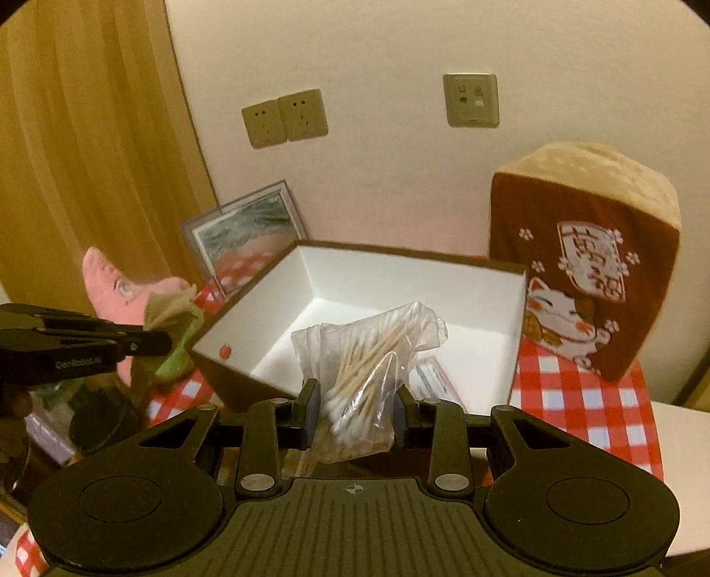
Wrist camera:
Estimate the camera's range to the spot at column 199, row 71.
19.8in
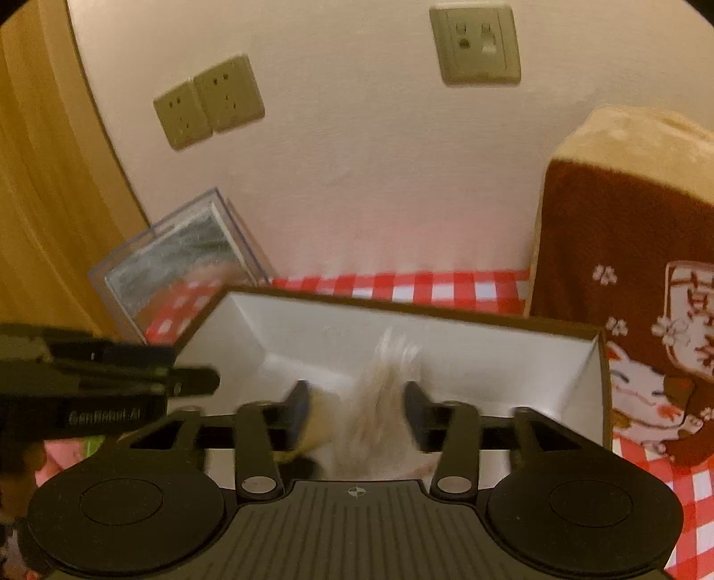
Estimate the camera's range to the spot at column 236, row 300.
13.2in
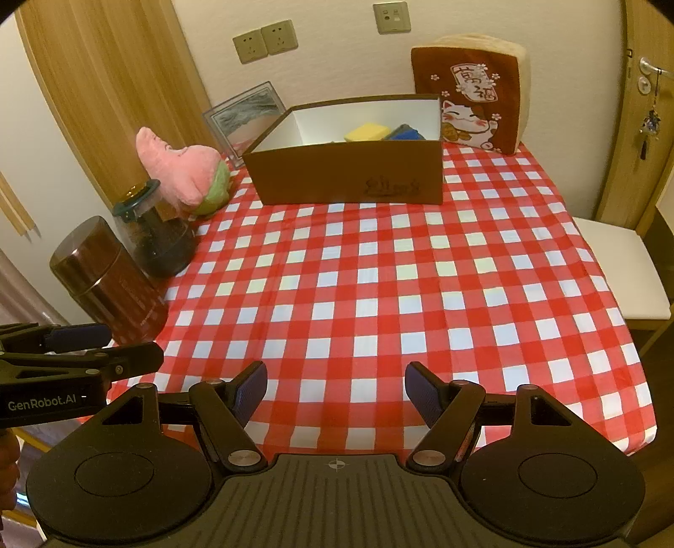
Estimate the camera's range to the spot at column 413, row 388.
5.0in
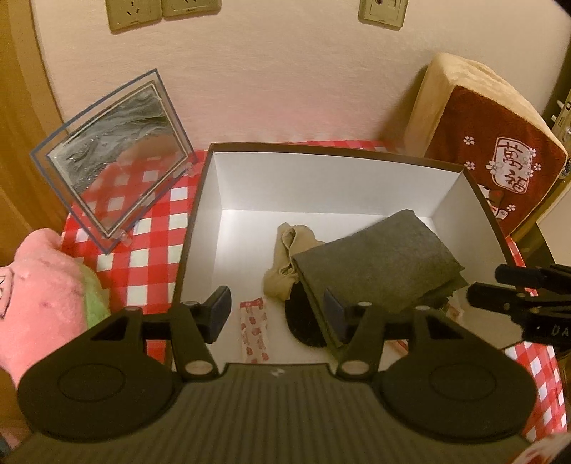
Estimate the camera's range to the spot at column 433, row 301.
10.5in
